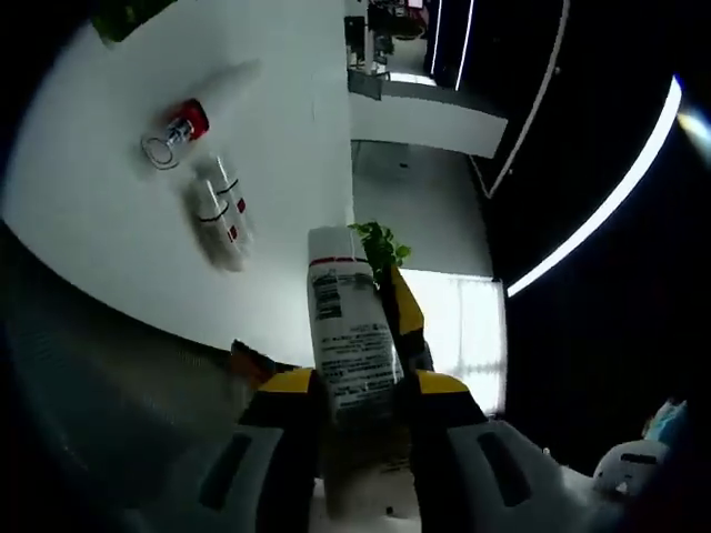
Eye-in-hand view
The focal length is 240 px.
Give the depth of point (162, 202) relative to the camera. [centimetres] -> about 14.7 centimetres
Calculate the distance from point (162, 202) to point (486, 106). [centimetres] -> about 346.1 centimetres
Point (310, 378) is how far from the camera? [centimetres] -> about 9.8 centimetres
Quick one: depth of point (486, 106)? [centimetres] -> about 221.6 centimetres
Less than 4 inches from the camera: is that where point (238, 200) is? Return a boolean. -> false
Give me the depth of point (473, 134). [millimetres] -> about 2447 millimetres
